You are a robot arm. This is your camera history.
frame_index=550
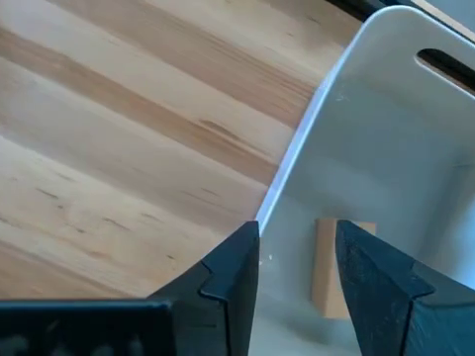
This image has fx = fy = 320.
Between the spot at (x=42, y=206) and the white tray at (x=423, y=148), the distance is 0.267 m.
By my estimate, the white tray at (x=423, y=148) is 0.232 m from the camera.
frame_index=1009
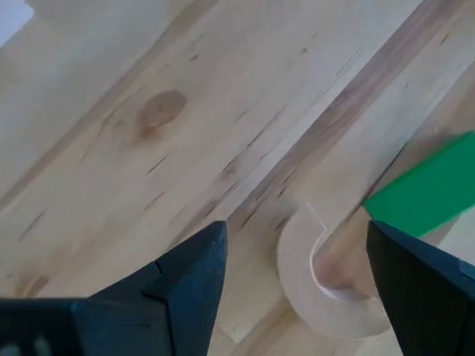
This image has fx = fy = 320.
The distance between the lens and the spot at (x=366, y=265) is 0.154 m.
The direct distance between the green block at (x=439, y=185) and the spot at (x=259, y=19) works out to 0.132 m.
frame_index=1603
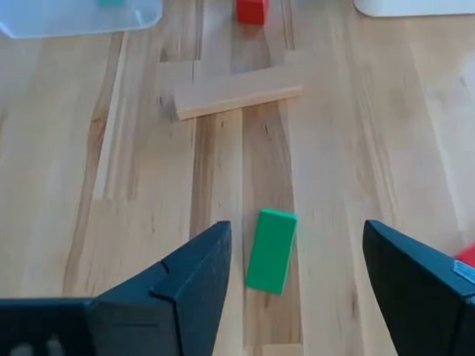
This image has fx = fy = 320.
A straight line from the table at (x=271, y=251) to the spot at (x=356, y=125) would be 0.145 m long.
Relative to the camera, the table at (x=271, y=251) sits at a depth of 0.248 m.
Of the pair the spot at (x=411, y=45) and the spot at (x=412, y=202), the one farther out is the spot at (x=411, y=45).
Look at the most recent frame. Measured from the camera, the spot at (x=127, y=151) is 0.310 m away.
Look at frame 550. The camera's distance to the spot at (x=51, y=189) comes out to 0.215 m.
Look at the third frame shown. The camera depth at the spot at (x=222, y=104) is 0.310 m.
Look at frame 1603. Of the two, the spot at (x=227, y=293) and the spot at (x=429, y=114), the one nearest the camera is the spot at (x=227, y=293).
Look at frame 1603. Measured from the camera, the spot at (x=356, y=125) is 0.296 m away.
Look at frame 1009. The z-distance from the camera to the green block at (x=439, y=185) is 0.145 m.
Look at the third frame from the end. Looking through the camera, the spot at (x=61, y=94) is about 0.217 m away.
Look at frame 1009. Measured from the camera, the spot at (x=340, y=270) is 0.154 m away.
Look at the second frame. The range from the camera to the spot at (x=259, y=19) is 0.183 m.
